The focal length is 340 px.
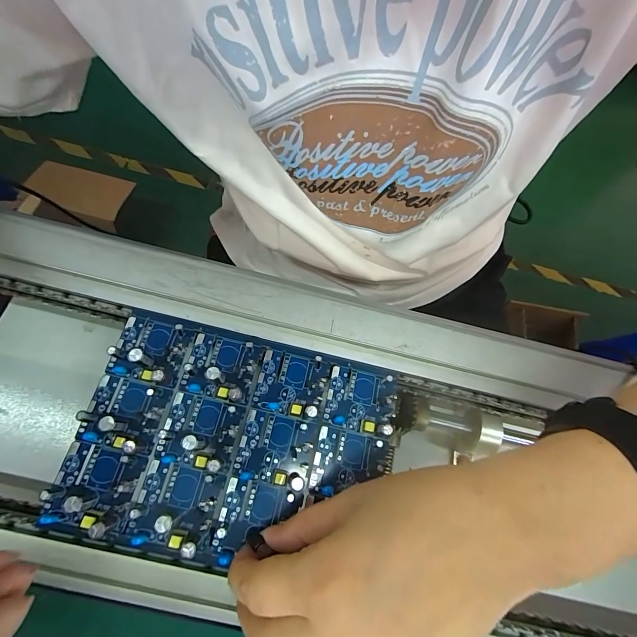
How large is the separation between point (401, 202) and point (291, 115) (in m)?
0.09

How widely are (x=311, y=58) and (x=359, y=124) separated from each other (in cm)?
4.3

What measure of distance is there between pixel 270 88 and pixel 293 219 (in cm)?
10.2

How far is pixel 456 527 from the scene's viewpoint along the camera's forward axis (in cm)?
13.5

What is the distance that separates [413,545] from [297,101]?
0.22 m

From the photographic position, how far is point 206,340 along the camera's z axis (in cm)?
23.9

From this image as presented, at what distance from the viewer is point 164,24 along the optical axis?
0.20m

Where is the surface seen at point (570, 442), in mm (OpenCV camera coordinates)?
(111, 54, 150)

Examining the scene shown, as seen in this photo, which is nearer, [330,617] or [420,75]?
[330,617]

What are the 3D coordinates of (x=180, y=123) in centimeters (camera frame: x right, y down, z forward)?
(-9.6, -13.5, 23.6)

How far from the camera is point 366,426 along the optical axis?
22.4 cm

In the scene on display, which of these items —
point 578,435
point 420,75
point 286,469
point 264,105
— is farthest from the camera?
point 286,469

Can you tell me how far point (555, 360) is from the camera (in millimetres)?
259

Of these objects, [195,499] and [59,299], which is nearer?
[195,499]

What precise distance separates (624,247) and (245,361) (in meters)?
0.44

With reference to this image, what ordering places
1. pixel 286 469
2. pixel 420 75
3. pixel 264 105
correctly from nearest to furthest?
pixel 420 75, pixel 264 105, pixel 286 469

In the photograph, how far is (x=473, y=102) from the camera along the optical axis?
16.7cm

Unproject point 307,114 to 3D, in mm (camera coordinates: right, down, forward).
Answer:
(-6, -118, 198)

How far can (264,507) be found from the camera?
0.683ft

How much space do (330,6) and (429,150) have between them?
0.08 m

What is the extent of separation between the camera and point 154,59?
0.21m

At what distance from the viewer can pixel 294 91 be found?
18.6cm

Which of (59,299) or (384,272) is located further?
(384,272)
